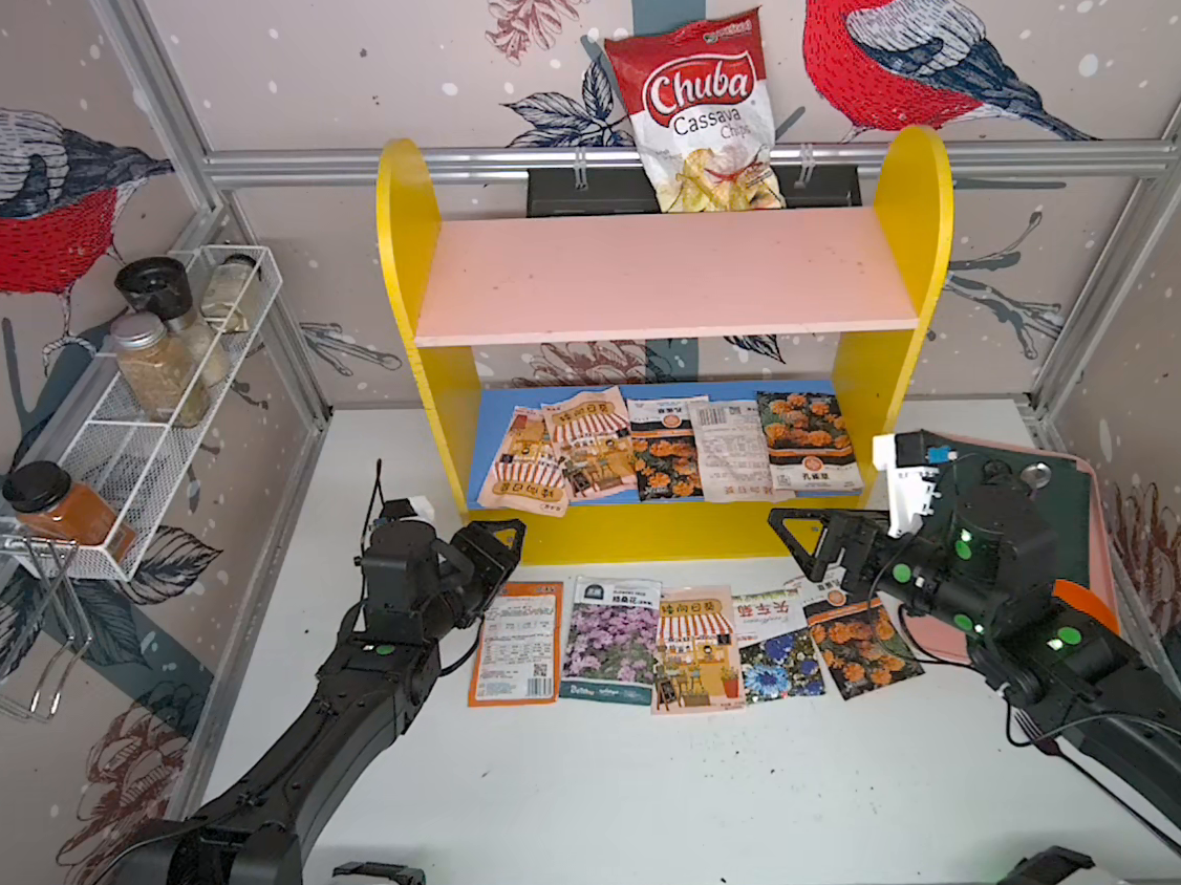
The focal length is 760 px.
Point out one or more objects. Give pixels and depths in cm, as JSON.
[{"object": "silver lid spice jar", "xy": [156, 371], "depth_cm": 72.5}, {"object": "white wire spice rack", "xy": [138, 423], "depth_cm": 78.6}]
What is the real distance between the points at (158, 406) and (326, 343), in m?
0.463
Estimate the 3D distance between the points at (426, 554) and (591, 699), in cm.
34.7
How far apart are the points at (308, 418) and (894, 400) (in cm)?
93.2
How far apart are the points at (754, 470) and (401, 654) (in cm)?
49.1
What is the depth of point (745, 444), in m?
0.984
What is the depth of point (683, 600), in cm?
100.4
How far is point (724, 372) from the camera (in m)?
1.245
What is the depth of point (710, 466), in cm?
95.5
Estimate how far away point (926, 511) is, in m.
0.656
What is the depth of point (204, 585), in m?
0.981
